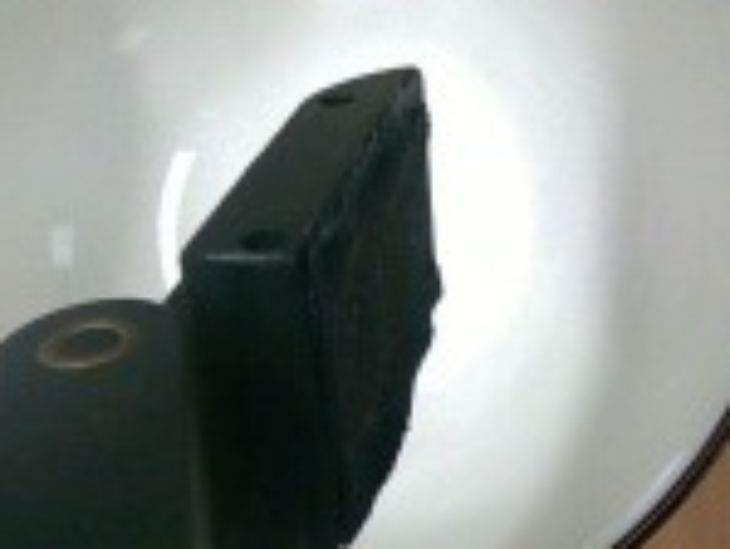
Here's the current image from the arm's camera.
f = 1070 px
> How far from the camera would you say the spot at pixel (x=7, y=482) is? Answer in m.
0.067 metres
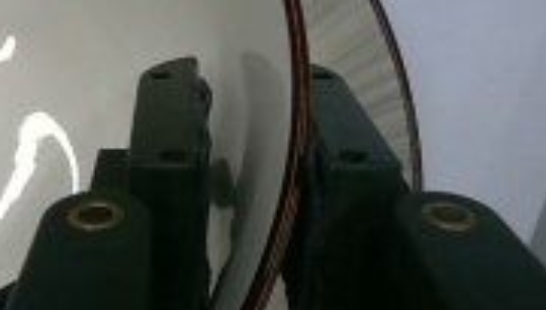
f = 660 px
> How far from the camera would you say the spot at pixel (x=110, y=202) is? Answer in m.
0.076 metres
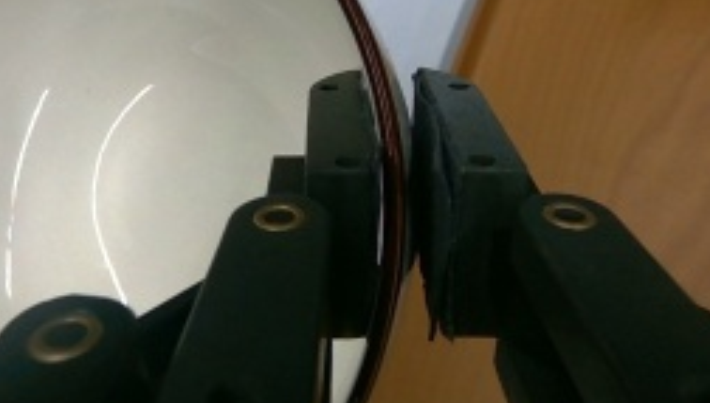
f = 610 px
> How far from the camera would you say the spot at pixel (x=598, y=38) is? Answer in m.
0.242 metres
